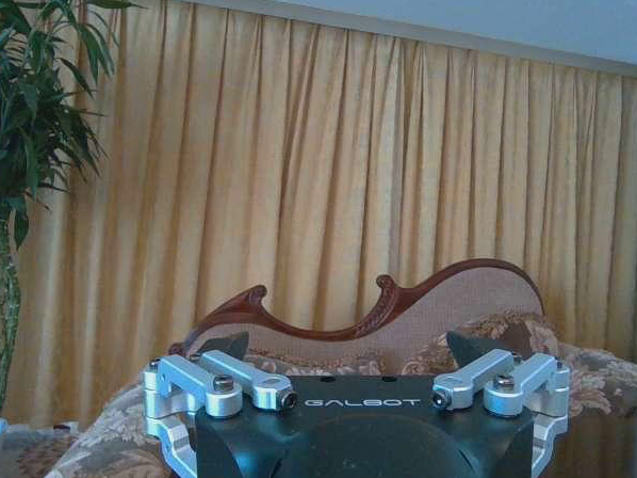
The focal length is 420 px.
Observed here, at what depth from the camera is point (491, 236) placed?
2.560 m

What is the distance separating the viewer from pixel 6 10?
5.171 ft

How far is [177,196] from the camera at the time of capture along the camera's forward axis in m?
2.244

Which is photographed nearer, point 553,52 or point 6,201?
point 6,201

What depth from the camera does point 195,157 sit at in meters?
2.266

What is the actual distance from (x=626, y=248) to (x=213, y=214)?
8.626ft

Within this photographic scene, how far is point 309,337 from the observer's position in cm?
176.2

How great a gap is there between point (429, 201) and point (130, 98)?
174.0 cm

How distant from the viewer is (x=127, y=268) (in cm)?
219.8

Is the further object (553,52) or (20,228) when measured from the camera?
(553,52)

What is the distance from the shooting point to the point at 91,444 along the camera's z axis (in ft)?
3.041

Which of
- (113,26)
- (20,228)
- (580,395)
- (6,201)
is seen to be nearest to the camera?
(580,395)

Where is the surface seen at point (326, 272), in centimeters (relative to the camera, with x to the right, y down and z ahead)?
(4.5, 18.9, 237.6)

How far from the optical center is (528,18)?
6.699 ft

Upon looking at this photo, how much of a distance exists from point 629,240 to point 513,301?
1.432 metres

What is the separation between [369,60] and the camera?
244.0cm

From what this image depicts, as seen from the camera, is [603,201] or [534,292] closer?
[534,292]

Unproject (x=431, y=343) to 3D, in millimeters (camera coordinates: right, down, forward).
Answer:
(464, 425, 1705)

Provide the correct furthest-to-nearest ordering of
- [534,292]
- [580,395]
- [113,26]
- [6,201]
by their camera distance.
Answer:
[113,26] > [534,292] > [6,201] > [580,395]

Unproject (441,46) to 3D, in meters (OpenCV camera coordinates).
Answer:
(0.746, -1.167, 2.529)

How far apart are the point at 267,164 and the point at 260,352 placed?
1.114m

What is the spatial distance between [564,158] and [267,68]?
1.927 meters

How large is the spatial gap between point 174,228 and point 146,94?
0.722 metres
